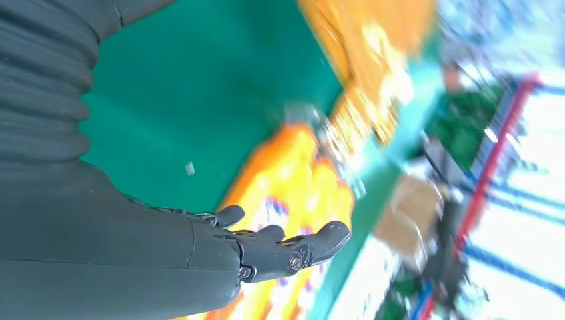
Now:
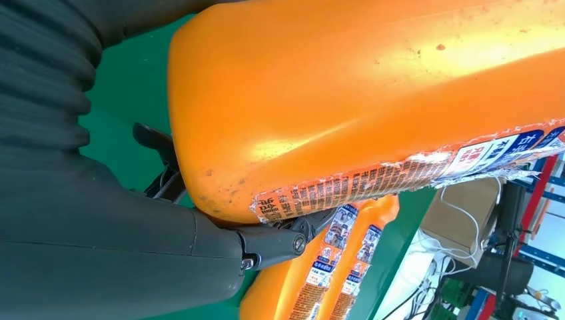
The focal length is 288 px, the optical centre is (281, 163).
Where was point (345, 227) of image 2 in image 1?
hidden
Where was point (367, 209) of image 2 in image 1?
hidden
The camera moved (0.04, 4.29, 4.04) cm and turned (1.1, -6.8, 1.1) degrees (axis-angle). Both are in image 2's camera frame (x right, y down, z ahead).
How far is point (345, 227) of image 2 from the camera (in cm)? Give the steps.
Same point in image 1: hidden, so can't triangulate
Depth by eye ≈ 34.2 cm
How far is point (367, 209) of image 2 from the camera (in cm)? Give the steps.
Same point in image 1: hidden, so can't triangulate
Depth by eye ≈ 38.1 cm
